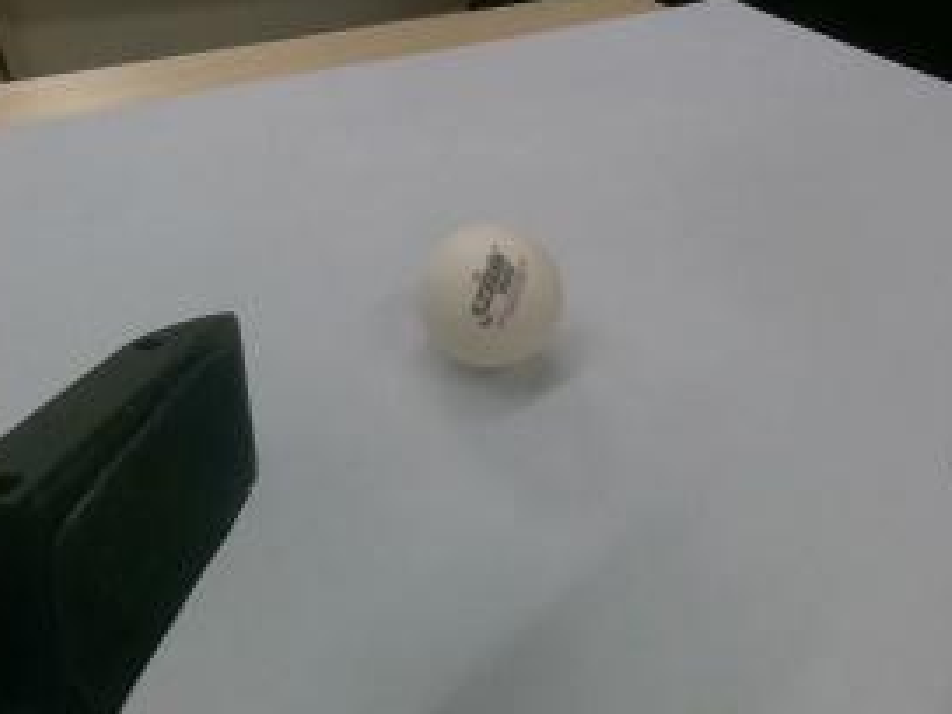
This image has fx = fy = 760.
[INFO] width of the white ball @ (488, 285) in scene: 3.7 cm
[INFO] the white ball @ (488, 285) distance from viewpoint: 19.3 cm
